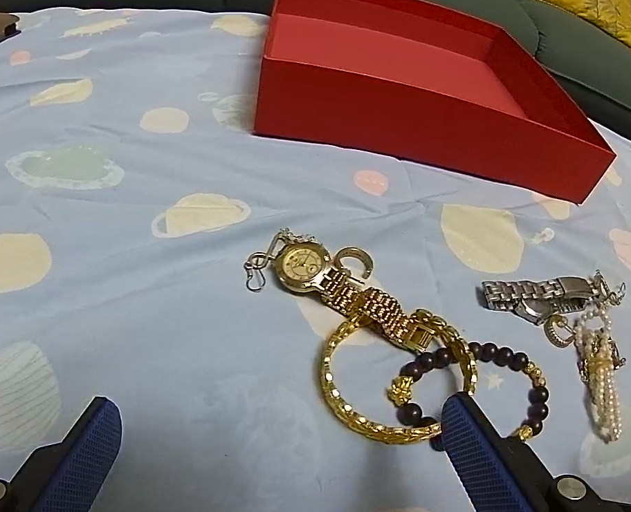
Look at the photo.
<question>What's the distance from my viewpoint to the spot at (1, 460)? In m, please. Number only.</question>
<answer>0.103</answer>
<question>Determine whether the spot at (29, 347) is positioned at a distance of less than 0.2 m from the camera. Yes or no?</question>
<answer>Yes</answer>
